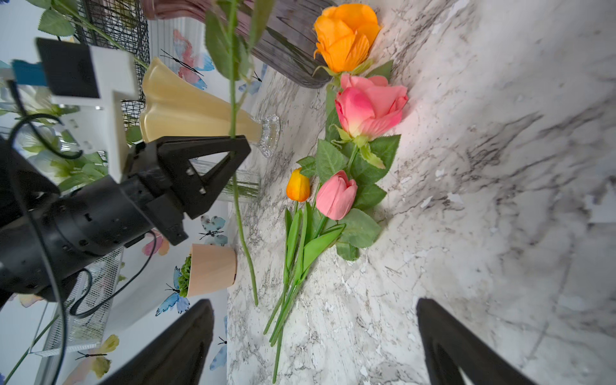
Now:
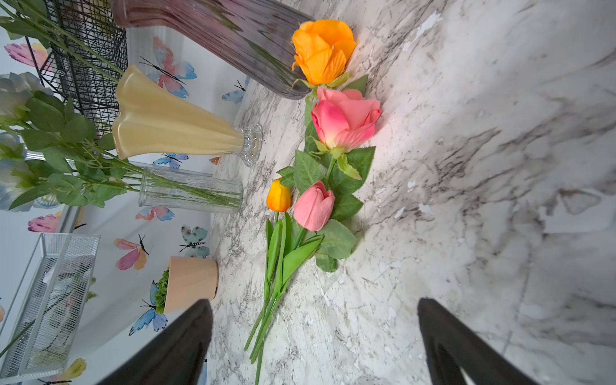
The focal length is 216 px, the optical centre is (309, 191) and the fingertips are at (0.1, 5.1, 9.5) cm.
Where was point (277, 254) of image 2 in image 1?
[296, 243]
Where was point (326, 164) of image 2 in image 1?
[348, 153]
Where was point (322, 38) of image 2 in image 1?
[345, 23]
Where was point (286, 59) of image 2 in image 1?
[306, 46]
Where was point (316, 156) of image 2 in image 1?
[338, 145]
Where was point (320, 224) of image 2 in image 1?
[342, 213]
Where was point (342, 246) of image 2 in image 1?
[365, 235]
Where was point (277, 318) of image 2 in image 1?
[296, 304]
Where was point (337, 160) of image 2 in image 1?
[361, 149]
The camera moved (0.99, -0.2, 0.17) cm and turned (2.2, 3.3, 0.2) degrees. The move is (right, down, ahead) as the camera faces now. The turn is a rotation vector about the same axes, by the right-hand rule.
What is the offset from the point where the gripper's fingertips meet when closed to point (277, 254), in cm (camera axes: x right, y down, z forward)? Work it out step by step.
Same point in image 1: (296, 243)
Lens distortion: small
Without the rotation = (296, 243) rotated by (-2.2, -3.3, -0.2) degrees = (283, 252)
Shift in x = 283 − 277 = 6 px, too small to triangulate
Estimated depth ≈ 30.7 cm
Right of the camera ≈ -4.7 cm
Down from the camera ≈ 8.5 cm
From the fingertips = (right, down, depth) − fingertips = (-4.7, 8.5, 30.7) − (0.1, 5.1, 9.5) = (-4.8, 3.4, 21.2) cm
Would the fingertips close on that exact spot? no
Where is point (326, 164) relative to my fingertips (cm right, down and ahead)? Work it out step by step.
Same point in image 1: (348, 153)
Lens distortion: small
Without the rotation = (348, 153) rotated by (-2.2, -3.3, -0.2) degrees = (335, 162)
Shift in x = 335 − 326 = 9 px, too small to triangulate
Estimated depth ≈ 23.8 cm
Right of the camera ≈ 1.8 cm
Down from the camera ≈ -2.7 cm
From the fingertips = (right, down, depth) − fingertips = (1.8, -2.7, 23.8) − (0.1, 5.1, 9.5) = (1.7, -7.8, 14.3) cm
Would the fingertips close on that exact spot? no
